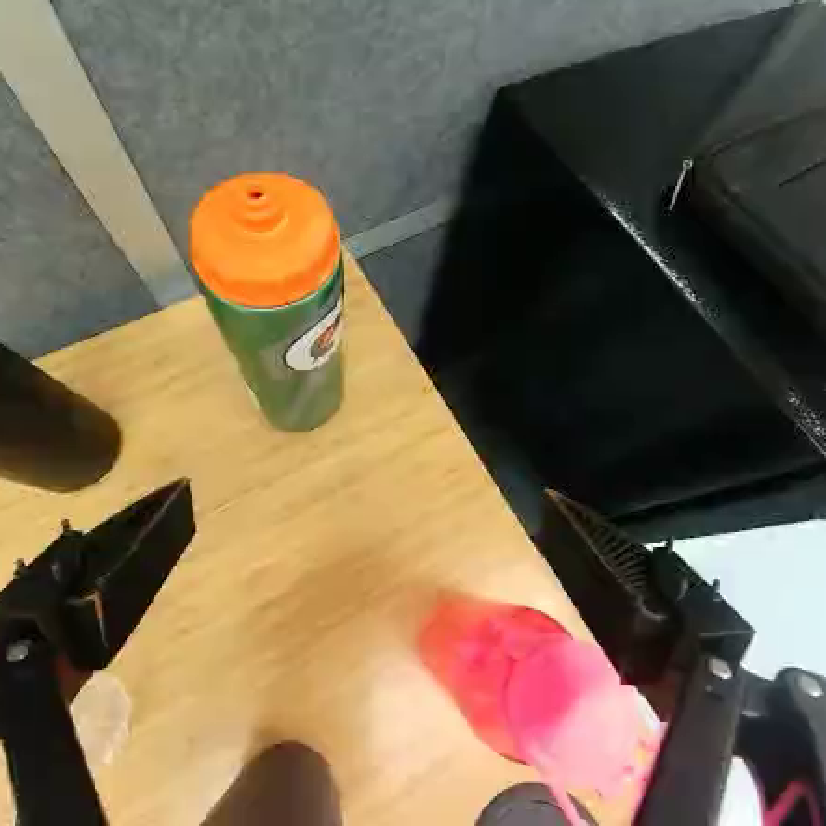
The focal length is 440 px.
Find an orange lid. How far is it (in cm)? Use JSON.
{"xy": [263, 226], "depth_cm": 18.9}
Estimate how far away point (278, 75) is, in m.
0.313
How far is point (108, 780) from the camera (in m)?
0.283
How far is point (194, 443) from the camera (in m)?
0.367
